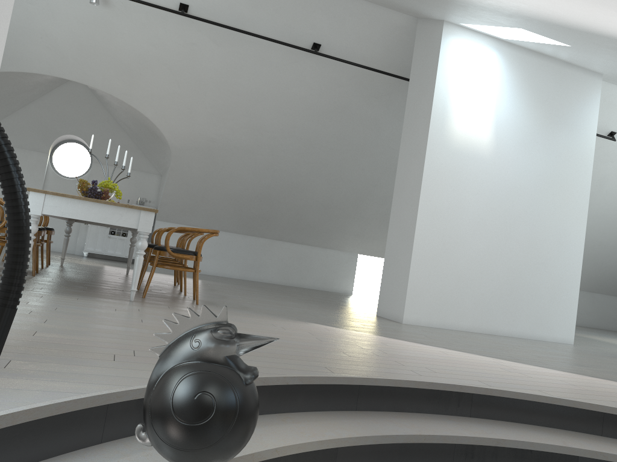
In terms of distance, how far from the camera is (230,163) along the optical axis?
30.7 feet

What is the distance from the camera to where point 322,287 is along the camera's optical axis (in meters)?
11.5

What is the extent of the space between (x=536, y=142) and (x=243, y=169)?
15.8ft

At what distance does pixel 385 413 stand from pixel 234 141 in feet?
22.2

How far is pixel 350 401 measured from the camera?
9.08 feet

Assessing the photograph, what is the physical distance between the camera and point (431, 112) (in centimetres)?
664

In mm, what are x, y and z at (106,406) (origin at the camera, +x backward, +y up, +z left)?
(-1847, -665, 699)

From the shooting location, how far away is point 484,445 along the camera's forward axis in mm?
2658

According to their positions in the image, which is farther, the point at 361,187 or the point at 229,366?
the point at 361,187

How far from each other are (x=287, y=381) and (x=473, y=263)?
4.77m

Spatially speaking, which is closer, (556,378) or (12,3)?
(12,3)

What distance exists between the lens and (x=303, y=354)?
3.22 m

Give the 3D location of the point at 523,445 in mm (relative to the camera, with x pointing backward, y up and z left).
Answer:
(-2703, -1168, -1087)

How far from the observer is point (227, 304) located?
5460mm

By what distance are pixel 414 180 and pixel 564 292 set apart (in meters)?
2.66

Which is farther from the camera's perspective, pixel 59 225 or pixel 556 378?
pixel 59 225

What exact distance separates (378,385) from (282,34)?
5.83 m

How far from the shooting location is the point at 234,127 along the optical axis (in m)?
8.75

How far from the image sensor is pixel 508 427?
2934mm

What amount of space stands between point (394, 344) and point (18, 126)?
8.72 metres

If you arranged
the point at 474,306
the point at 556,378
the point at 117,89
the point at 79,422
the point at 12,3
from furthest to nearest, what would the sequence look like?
the point at 117,89
the point at 474,306
the point at 556,378
the point at 12,3
the point at 79,422

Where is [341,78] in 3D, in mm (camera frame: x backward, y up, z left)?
(-8144, 2085, -501)

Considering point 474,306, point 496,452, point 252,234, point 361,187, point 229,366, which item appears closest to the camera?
point 229,366
